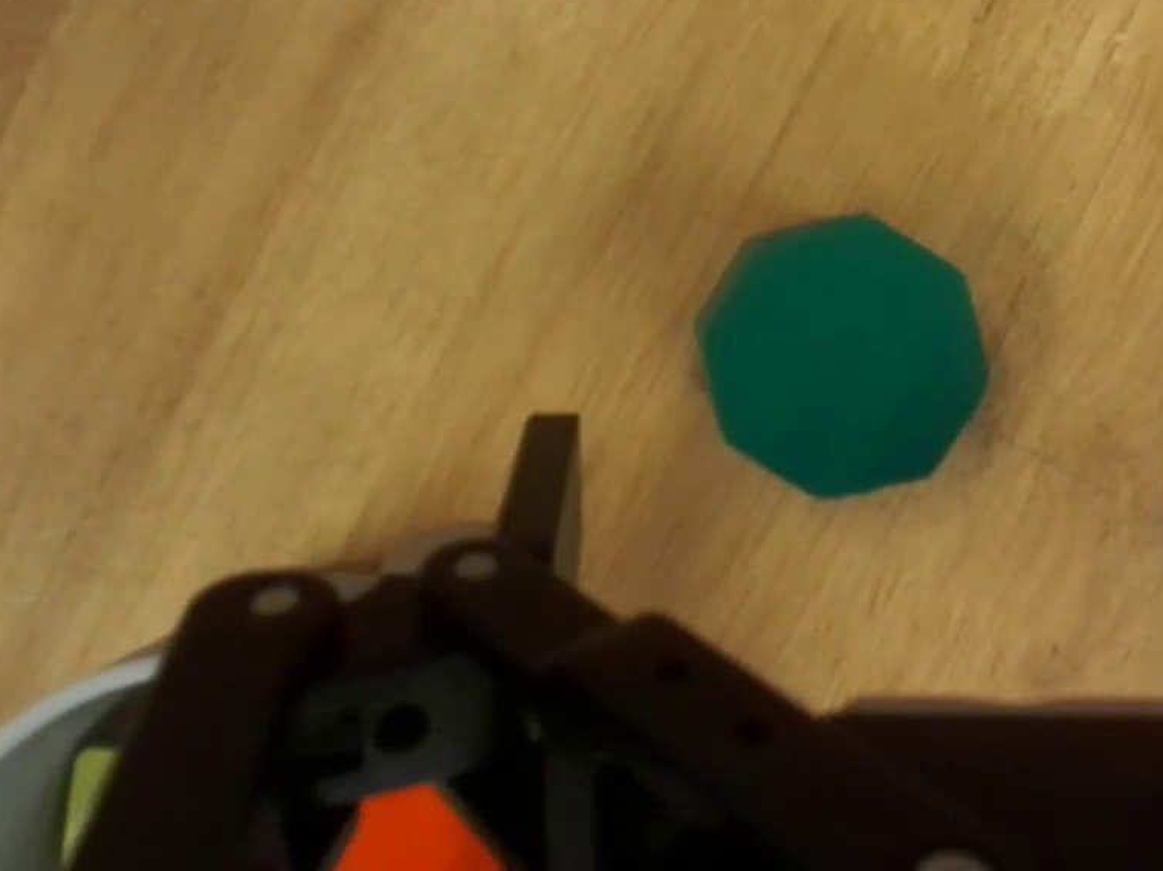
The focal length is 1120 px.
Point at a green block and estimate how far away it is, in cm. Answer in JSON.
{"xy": [836, 323], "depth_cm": 16.8}
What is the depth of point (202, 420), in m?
0.192
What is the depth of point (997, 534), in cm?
19.2
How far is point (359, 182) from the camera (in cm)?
18.9
